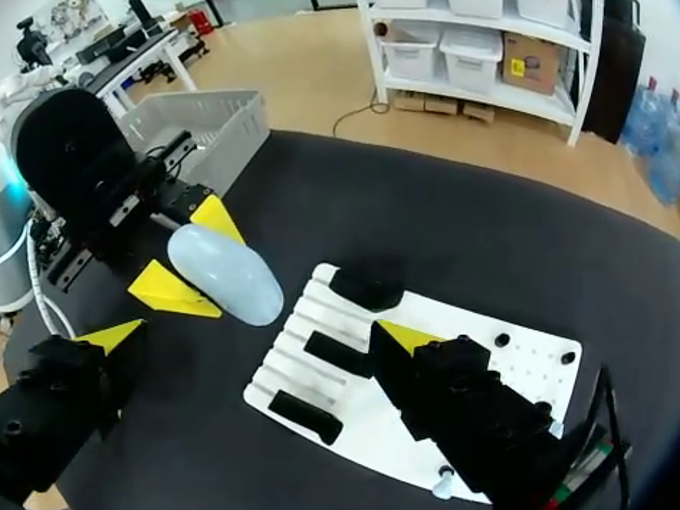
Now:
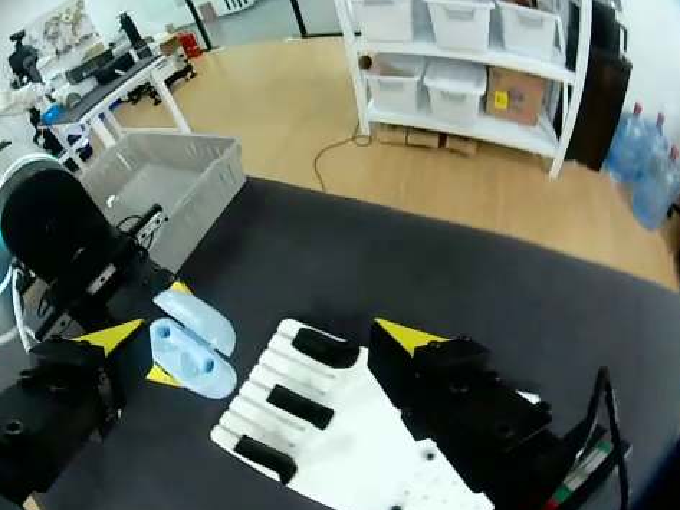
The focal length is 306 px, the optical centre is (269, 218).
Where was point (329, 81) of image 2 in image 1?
[344, 51]
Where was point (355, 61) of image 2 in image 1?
[370, 28]
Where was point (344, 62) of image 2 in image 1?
[358, 33]
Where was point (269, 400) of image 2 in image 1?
[307, 349]
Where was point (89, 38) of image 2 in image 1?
[98, 21]
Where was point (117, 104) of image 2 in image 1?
[129, 83]
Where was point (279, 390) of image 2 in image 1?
[317, 337]
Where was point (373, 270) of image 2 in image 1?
[407, 213]
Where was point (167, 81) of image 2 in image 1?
[180, 57]
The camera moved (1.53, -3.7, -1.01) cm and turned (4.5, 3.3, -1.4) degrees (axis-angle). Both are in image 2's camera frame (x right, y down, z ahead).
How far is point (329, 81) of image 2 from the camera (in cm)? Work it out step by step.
In image 1: (344, 51)
Lens distortion: too large to triangulate
Estimated depth ≈ 224.5 cm
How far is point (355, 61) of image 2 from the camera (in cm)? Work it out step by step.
In image 1: (370, 28)
Lens distortion: too large to triangulate
Estimated depth ≈ 130.4 cm
